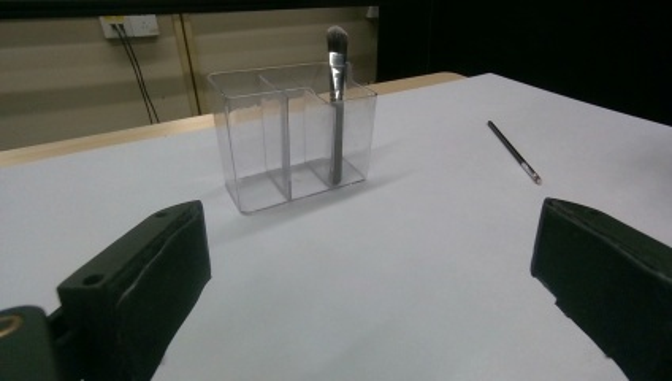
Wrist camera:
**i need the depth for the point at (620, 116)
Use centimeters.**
About 50.6 centimeters.

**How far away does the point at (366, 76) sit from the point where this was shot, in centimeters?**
About 197.2 centimeters.

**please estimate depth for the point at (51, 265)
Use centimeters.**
About 23.1 centimeters.

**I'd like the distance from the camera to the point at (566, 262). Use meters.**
About 0.081 meters.

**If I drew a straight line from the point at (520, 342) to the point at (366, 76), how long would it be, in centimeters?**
About 192.1 centimeters.

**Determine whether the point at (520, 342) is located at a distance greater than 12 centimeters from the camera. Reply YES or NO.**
YES.

